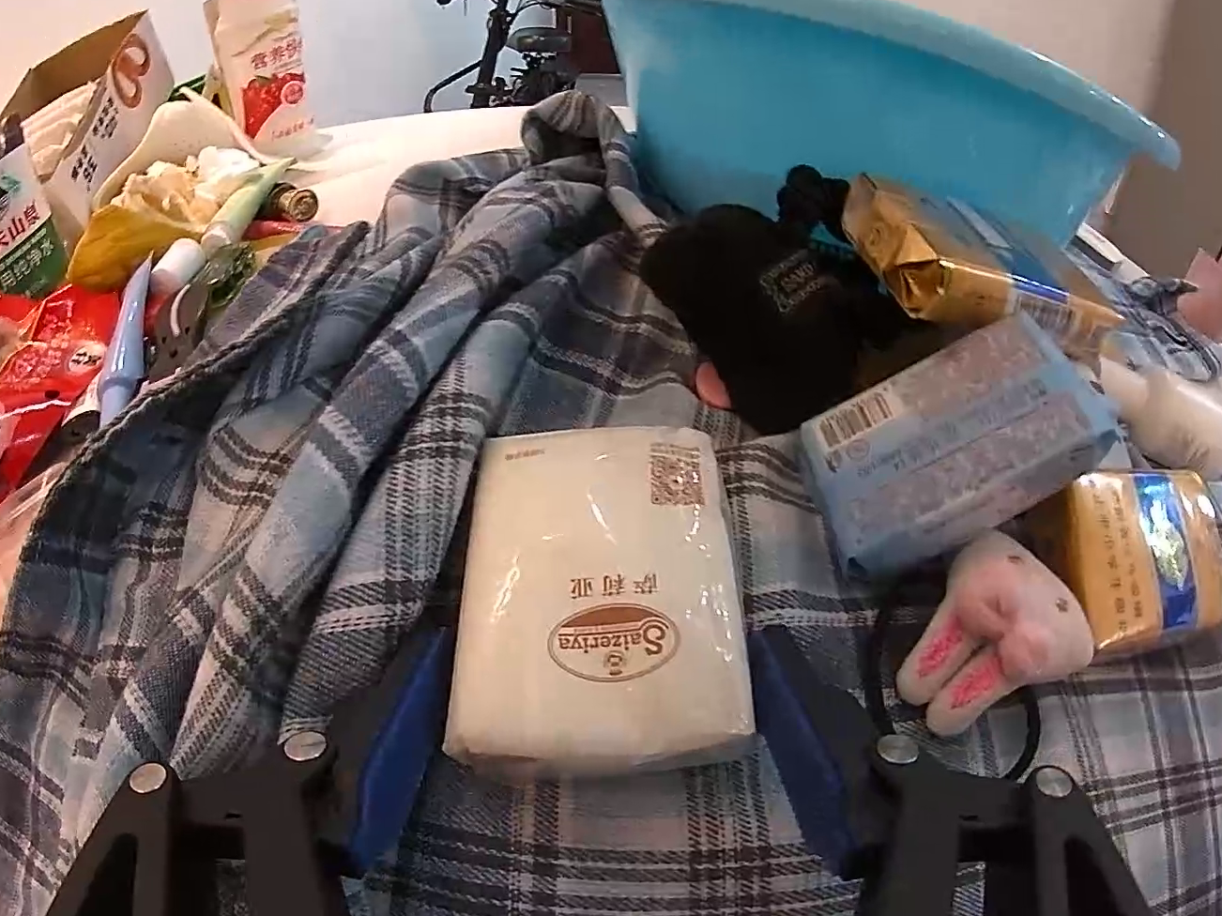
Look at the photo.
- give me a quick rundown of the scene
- The gripper's two jaws are on either side of a wrapped white pack, resting on a rumpled cloth. To the right are a black fabric item, gold and blue packs and a rabbit-shaped item, with a big tub behind. The left side is cluttered with food packaging, a red packet and other small items.
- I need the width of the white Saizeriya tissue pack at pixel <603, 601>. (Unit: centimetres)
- Around 5.4 centimeters, I'd say.
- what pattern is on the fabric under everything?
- Plaid
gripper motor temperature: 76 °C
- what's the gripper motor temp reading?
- The gripper motor is reading 76 °C.
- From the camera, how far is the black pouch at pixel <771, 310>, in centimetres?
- Maybe 14.6 centimeters.
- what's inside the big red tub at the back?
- The tub is light blue, not red, and its inside isn't visible.
